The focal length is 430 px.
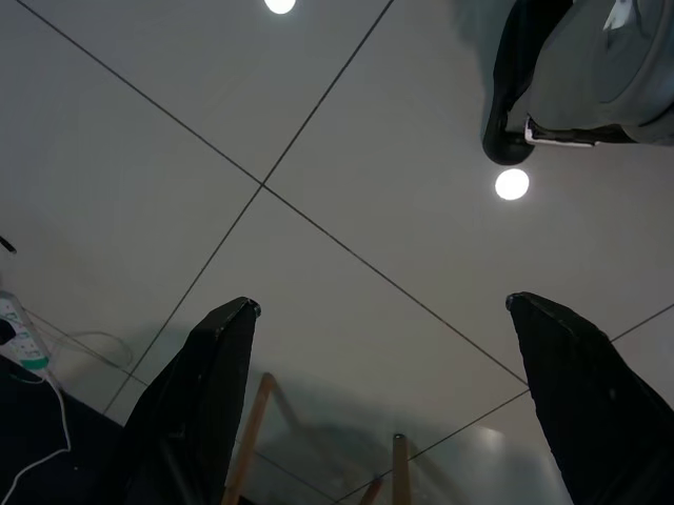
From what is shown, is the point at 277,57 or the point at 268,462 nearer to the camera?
the point at 277,57

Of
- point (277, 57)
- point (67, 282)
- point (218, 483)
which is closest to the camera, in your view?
point (218, 483)

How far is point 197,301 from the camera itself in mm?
828

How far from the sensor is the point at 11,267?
2.843 feet

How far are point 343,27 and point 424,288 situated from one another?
0.417 meters

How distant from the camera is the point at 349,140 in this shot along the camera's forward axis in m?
0.623

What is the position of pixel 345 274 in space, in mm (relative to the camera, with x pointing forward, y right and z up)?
(739, 7, -45)

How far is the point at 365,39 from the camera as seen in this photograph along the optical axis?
55.7 cm

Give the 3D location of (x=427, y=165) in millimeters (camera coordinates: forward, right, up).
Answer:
(625, 123, 119)

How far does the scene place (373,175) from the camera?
2.114 ft

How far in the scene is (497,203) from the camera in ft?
2.094

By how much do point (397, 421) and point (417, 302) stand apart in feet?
1.002

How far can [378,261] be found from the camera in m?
0.718

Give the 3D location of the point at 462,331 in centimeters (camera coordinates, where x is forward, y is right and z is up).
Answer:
(76.4, 21.4, -15.0)

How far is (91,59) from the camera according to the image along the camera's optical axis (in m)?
0.629

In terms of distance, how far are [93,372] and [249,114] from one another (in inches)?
28.57

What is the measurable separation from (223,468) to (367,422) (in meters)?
0.890

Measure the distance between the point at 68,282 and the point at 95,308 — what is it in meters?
0.072

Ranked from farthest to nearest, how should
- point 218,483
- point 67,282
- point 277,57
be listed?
point 67,282 → point 277,57 → point 218,483

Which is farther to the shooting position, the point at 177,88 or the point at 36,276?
the point at 36,276

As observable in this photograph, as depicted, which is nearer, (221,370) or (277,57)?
(221,370)

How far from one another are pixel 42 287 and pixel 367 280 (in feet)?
2.200

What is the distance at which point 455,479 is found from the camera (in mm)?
954
